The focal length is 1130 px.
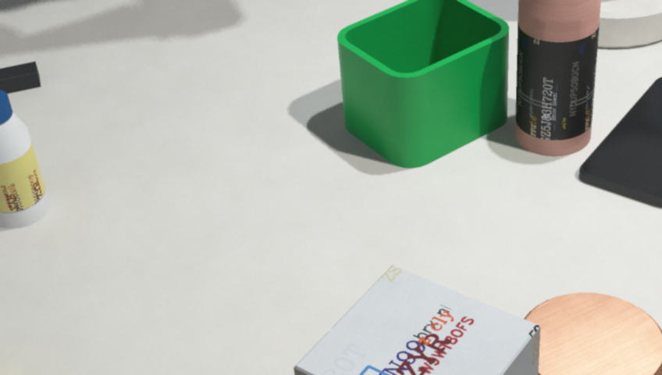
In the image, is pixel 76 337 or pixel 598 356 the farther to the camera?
pixel 76 337

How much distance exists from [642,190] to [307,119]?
27.5cm

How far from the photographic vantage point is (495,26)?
2.843 ft

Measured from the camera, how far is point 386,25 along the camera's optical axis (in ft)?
2.927

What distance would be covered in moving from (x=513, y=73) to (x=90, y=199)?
365mm

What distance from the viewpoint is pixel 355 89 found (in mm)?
866

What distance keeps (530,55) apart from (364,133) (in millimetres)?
147

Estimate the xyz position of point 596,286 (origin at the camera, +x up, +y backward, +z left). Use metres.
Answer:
(-0.065, -0.743, -0.174)

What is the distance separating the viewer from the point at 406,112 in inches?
32.66

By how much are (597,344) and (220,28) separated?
0.594 m

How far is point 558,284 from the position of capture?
747 millimetres

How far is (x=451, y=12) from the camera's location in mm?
907

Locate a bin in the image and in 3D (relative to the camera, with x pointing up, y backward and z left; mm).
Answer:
[431,94], at (68, -828, -74)

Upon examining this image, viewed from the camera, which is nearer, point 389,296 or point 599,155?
point 389,296

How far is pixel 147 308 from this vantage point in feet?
2.494

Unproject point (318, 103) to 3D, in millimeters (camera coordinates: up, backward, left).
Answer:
(70, -942, 11)

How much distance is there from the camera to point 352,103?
2.886 ft

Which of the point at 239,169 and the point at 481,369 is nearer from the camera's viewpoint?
the point at 481,369
